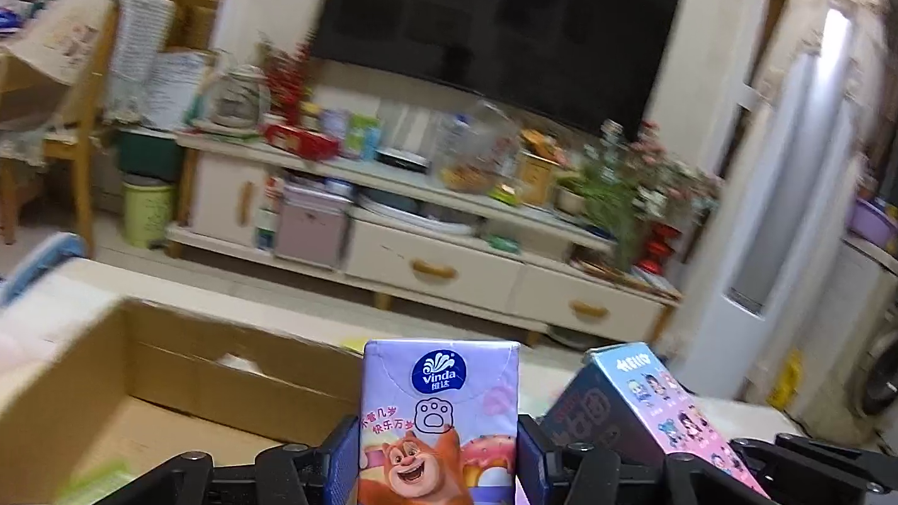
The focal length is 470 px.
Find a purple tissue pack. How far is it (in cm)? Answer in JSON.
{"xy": [439, 404], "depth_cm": 12.7}
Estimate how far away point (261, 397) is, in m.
0.323
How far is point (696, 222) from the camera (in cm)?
146.6
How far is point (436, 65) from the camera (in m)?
1.348
